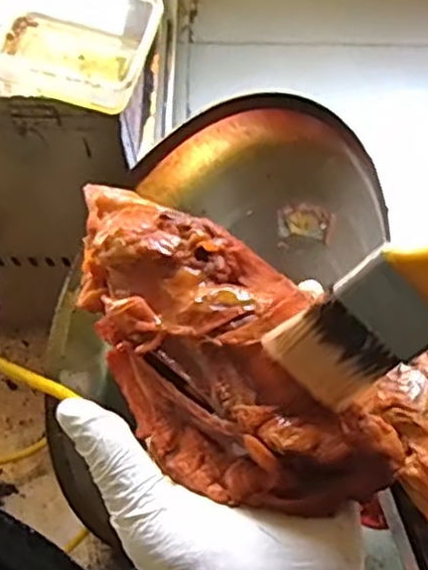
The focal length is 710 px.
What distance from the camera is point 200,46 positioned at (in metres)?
1.617

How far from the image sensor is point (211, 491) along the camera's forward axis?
0.969ft

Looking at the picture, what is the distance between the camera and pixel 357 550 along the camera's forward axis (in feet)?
0.988

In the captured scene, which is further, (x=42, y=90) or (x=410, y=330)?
(x=42, y=90)

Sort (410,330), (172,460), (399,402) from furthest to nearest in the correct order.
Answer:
(399,402), (172,460), (410,330)

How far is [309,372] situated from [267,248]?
66.3 cm

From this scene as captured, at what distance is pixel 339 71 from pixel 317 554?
56.32 inches

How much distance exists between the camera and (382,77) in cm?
156.9

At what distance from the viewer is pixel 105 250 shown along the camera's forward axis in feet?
1.087

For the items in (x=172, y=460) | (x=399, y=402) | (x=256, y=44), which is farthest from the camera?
(x=256, y=44)

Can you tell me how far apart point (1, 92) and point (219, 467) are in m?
0.531

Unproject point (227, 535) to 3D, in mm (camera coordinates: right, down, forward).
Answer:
(6, 103, 281)

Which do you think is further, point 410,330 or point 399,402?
point 399,402

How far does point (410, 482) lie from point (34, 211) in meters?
0.642

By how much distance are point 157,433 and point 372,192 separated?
89.5cm

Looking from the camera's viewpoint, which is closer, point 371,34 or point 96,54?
point 96,54

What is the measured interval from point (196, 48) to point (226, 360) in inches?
56.11

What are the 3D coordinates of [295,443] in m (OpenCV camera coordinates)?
(0.034, 0.066, 0.288)

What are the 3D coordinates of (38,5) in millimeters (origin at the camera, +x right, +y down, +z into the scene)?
(-174, -274, 737)

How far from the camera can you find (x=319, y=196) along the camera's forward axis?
0.999 meters

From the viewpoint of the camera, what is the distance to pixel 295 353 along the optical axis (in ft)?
0.959

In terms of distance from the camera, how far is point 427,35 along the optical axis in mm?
1632

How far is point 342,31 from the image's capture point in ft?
5.429
